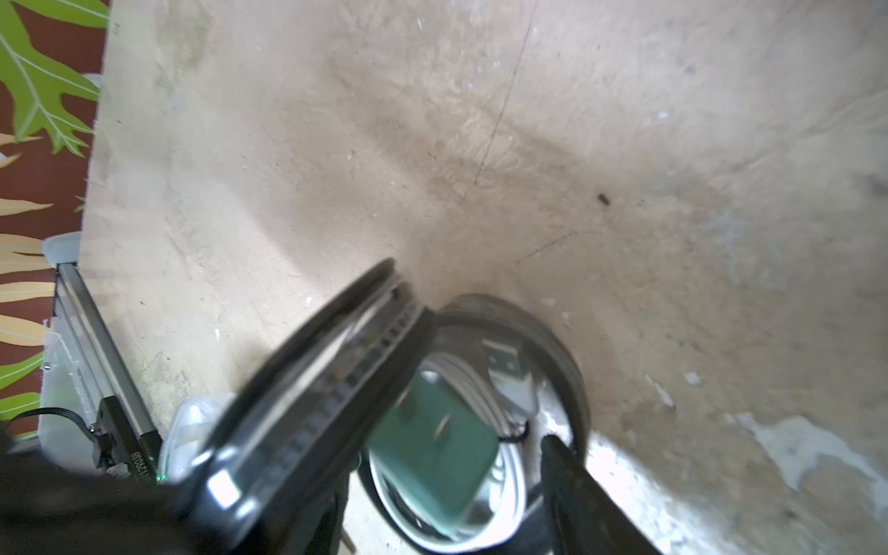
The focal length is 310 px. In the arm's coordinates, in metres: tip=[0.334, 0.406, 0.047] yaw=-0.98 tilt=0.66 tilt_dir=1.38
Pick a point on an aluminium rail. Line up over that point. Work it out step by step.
Aluminium rail: pixel (103, 346)
Going straight down, the gripper lands at: (486, 409)
Offset right in the picture ~ -0.444 m
Offset up in the picture ~ -0.028 m (as if seen from straight overhead; perspective puts the point's pixel above the landing spot)
Picture right, in the arm's axes = (cos(yaw), sin(yaw)) = (cos(-0.98), sin(-0.98)) = (0.557, -0.830)
Picture up, in the arm's axes = (-sin(yaw), cos(yaw)) = (0.830, 0.557)
Move = offset right * picture right + offset up * picture up = -0.444 * (0.557, -0.830) + (-0.028) * (0.830, 0.557) = (-0.271, 0.353) m
Goal = tip + move = (0.334, 0.406) + (-0.271, 0.353) = (0.063, 0.759) m
Distance to move = sqrt((-0.271)**2 + 0.353**2) = 0.445 m
Lined up already (within 0.02 m)? 0.445 >= 0.02, so no
